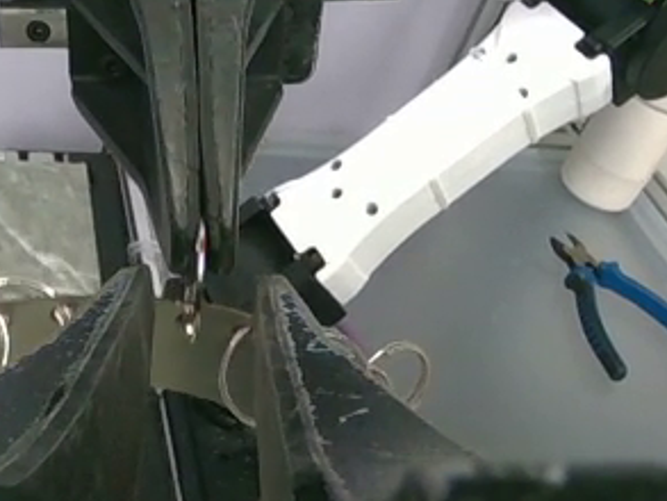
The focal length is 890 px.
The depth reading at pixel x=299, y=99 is 813 mm.
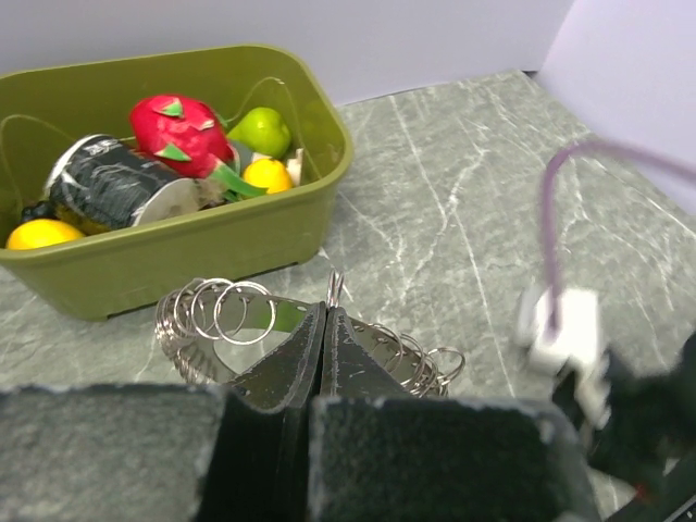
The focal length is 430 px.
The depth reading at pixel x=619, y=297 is 594 mm.
